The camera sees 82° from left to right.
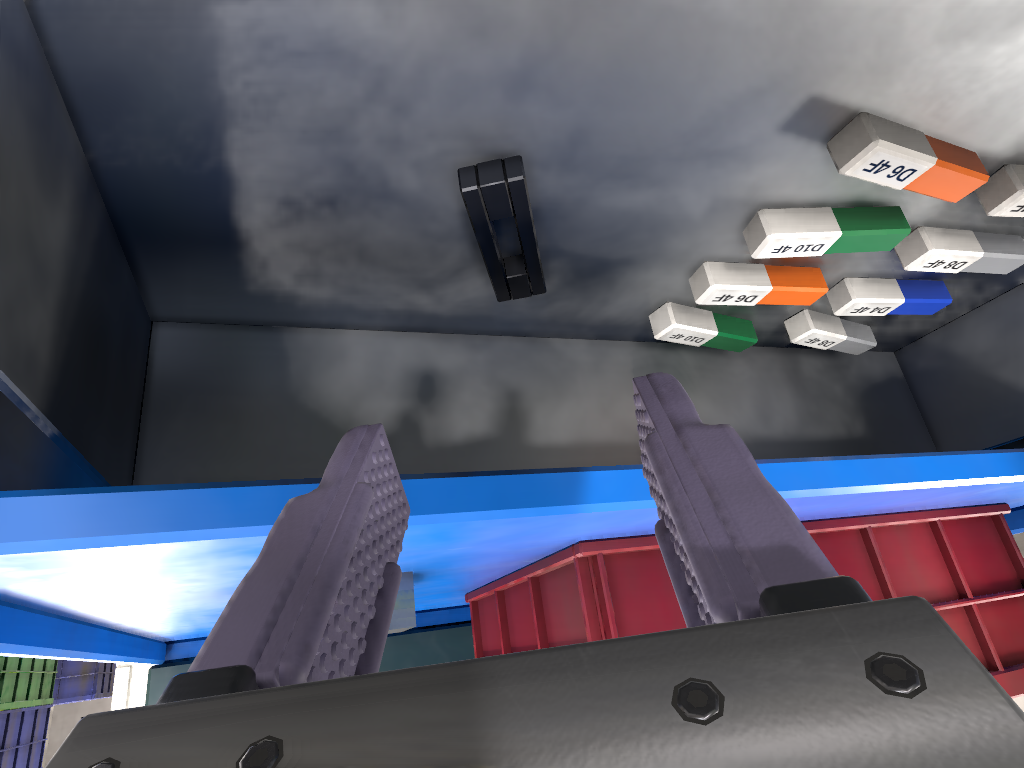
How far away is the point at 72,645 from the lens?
0.322 metres

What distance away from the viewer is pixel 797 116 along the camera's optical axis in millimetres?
269

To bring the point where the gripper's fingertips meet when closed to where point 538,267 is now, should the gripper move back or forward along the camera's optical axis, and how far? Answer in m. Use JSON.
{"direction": "forward", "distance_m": 0.173}

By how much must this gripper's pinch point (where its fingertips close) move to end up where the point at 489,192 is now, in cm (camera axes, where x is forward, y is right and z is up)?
(11.4, -1.1, 10.3)

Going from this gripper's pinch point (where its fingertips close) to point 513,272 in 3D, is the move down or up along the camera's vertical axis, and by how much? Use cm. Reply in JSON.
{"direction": "up", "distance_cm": 7.9}

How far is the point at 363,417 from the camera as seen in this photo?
362 mm

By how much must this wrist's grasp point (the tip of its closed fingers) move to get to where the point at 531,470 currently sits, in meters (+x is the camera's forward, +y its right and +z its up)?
(0.095, 0.007, -0.020)

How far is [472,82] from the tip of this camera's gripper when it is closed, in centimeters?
15.5

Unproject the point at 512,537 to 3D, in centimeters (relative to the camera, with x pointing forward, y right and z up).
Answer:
(28.1, 0.0, -7.3)

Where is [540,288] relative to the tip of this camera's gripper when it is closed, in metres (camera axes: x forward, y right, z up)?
(0.193, 0.016, 0.072)

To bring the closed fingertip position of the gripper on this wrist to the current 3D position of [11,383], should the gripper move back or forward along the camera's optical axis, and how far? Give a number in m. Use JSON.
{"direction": "forward", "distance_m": 0.024}

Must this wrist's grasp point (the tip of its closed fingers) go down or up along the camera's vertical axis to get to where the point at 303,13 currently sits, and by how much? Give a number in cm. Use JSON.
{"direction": "up", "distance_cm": 14.0}

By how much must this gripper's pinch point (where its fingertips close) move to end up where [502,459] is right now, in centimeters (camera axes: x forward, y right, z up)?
(22.8, -0.7, -3.2)

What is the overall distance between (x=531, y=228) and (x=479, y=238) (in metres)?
0.027

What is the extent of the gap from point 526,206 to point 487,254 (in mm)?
39

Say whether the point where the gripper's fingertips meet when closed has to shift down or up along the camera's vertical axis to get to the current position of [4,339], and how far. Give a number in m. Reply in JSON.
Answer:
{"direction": "up", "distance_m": 0.029}

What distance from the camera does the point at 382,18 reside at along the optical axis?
202mm

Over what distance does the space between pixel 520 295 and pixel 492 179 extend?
0.316ft

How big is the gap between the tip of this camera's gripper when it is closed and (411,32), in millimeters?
155

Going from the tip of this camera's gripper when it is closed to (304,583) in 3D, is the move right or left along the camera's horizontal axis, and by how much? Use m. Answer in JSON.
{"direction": "left", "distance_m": 0.035}
